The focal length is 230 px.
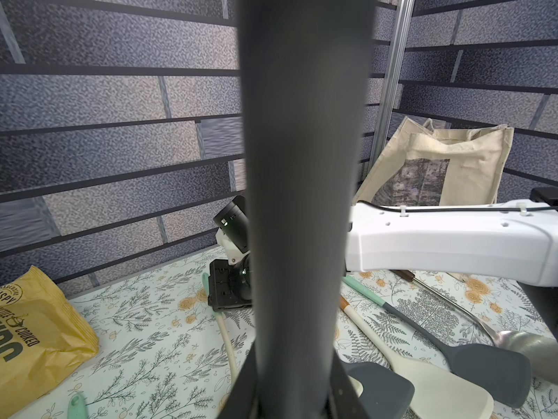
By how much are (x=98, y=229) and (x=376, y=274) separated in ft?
1.97

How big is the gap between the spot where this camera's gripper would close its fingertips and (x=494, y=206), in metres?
0.25

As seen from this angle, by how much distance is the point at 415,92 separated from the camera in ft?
2.36

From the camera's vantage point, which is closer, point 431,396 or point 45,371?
point 431,396

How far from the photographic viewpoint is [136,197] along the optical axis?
1.669ft

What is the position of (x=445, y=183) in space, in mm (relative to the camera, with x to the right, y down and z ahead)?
(354, -52, 485)

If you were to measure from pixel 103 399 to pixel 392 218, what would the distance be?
0.44 meters

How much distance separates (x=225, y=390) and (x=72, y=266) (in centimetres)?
39.9

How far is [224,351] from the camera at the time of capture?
390mm

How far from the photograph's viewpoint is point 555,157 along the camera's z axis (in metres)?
0.49

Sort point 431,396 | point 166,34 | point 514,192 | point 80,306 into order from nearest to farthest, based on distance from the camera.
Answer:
point 431,396
point 166,34
point 80,306
point 514,192

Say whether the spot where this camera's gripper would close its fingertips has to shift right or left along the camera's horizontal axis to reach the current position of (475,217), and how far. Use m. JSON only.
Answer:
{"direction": "right", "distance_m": 0.175}

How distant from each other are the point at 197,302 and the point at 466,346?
486 mm

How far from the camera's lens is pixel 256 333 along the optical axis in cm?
5.8

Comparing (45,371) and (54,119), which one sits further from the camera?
(54,119)

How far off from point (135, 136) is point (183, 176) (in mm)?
117

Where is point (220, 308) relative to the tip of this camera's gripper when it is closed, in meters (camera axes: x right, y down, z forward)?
(-0.085, 0.080, 0.240)

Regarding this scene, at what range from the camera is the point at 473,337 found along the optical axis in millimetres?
404

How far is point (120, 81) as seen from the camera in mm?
423

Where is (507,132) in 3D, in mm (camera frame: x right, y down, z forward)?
(406, -127, 398)

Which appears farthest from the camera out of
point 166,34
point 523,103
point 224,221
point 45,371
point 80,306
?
point 523,103

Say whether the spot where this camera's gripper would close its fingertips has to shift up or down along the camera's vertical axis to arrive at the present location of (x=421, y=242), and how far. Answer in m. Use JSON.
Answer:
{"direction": "up", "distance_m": 0.021}

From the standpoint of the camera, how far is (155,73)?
0.45m

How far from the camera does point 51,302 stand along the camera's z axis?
415 mm

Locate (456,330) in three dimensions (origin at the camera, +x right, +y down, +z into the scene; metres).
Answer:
(0.324, 0.206, 0.415)

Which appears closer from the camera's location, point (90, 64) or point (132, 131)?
point (90, 64)

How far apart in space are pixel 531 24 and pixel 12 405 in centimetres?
107.6
